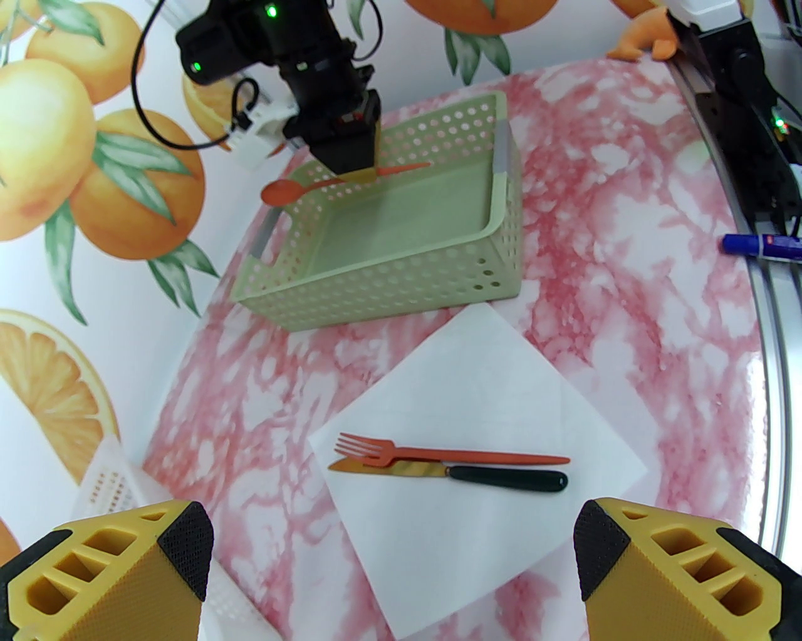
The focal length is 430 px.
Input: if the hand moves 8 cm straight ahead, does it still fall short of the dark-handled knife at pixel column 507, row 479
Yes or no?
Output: Yes.
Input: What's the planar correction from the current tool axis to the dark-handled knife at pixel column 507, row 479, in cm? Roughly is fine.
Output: right: 8 and down: 12
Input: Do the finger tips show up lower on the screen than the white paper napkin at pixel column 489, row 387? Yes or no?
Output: Yes.
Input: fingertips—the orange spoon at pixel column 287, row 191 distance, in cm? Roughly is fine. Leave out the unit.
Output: 38
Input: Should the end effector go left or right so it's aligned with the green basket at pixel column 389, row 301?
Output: right
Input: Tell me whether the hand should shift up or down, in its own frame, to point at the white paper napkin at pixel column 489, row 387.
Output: down
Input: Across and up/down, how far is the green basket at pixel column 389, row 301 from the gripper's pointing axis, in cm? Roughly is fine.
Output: right: 2 and down: 7
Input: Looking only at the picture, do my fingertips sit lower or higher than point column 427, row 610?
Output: Higher.
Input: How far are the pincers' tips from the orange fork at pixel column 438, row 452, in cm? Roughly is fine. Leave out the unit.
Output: 21
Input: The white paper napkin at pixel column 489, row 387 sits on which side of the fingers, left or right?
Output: right
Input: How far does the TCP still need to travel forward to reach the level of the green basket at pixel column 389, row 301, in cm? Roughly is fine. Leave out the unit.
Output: 28
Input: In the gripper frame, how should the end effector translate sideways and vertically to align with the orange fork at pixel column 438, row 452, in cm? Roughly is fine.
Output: right: 5 and down: 13
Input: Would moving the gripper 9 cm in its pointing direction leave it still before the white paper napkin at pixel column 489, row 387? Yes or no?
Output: Yes.
